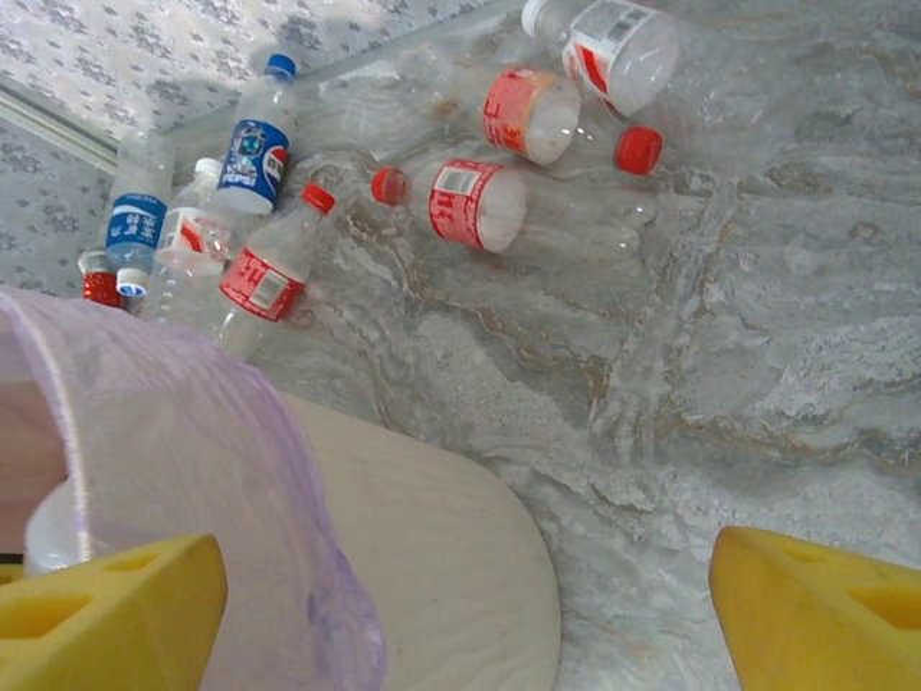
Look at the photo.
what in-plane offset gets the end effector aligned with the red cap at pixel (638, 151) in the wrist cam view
right by 11.5 cm, up by 3.1 cm
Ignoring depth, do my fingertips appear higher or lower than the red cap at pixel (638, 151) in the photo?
lower
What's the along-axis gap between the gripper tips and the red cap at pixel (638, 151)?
approx. 31.5 cm
